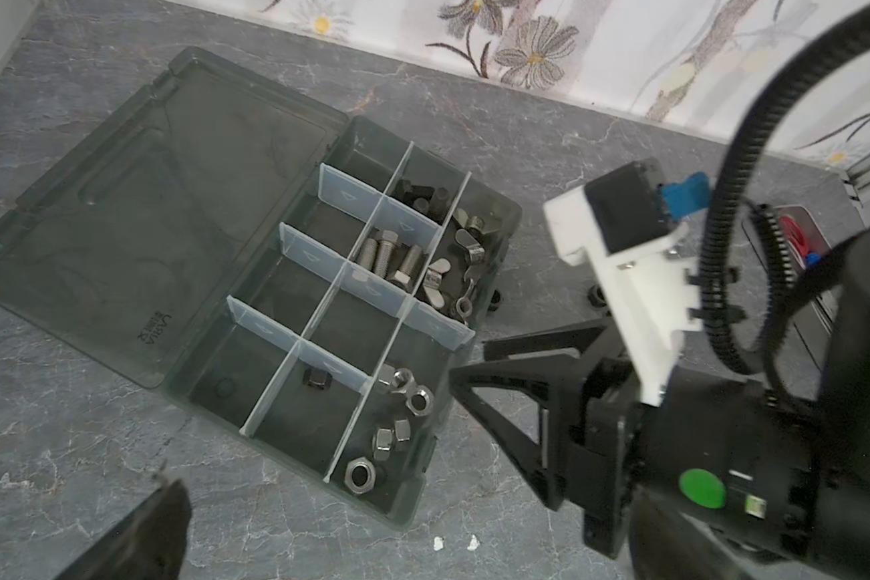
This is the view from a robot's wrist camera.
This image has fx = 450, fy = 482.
Suppose the box lid gets nudged to the right in the picture; would it end up more centred?
yes
Does moving the silver nut near 360,472 leftward, as the camera sees it, eat into the gap between it and the box lid?
yes
Sorting by position in the frame with the highest in the image listed first, which of the box lid or the silver nut near 360,472 comes first?
the box lid
With x growing to the right, is centre_x minus the smoky-grey translucent plastic organizer box near 177,249's x less than zero?
no
Which way should the gripper drift, left or right, to steer clear of the smoky-grey translucent plastic organizer box near 177,249?
right
If you rotated this photo by 180 degrees, would the box lid be the higher of the two, compared with the silver nut near 360,472?
no
